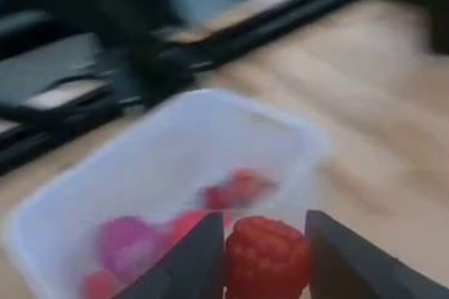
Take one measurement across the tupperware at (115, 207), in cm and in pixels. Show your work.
True span ≈ 22.0 cm
Edge pixels: (5, 249), (319, 132)
Span in pixels = √((319 - 5)² + (249 - 132)²) = 335 px
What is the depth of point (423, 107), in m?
0.401
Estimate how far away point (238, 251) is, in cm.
9.5
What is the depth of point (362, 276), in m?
0.069
